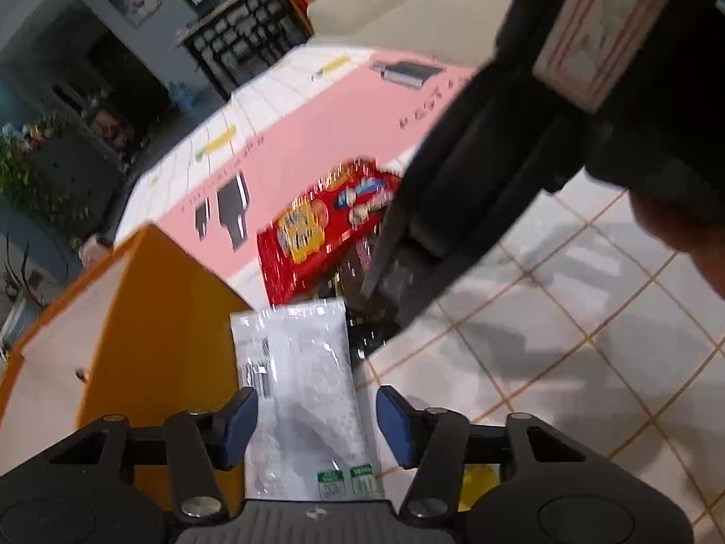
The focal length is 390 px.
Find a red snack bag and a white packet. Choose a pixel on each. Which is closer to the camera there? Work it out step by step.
Red snack bag: pixel (306, 241), depth ≈ 25.5 cm
White packet: pixel (309, 446), depth ≈ 16.2 cm
Depths: 16.2 < 25.5
Answer: white packet
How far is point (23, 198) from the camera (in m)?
2.171
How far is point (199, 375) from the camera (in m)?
0.169
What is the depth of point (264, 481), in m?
0.155
